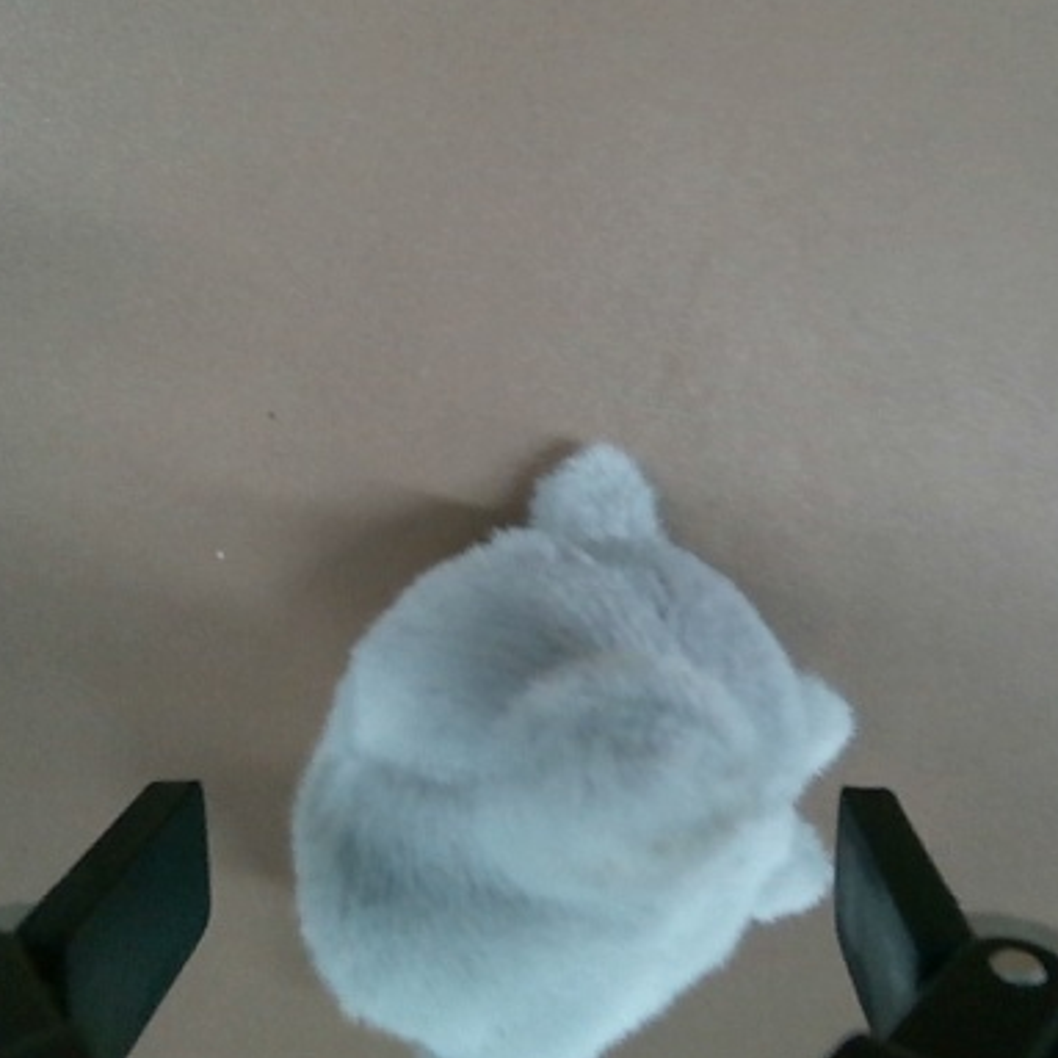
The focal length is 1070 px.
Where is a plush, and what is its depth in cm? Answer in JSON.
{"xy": [545, 824], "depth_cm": 15.4}
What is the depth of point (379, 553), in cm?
20.9
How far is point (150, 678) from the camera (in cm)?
20.2
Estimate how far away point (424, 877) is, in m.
0.16
